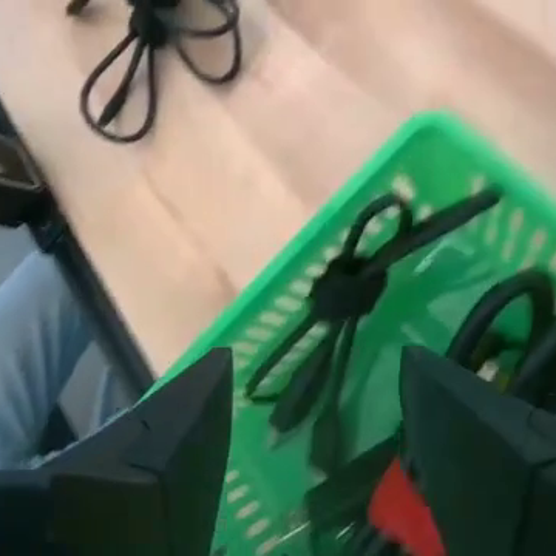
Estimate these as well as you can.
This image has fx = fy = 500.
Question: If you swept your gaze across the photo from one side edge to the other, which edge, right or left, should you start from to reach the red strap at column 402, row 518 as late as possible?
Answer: left

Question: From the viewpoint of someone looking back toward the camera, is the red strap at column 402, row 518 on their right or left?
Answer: left

